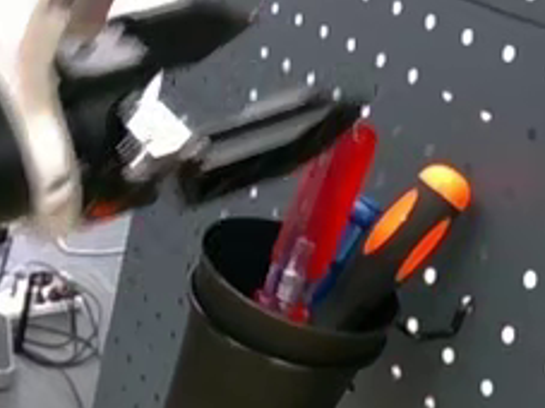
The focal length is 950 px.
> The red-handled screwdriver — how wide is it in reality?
2.4 cm
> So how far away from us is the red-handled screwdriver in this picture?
36.4 cm
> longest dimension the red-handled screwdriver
7.8 cm
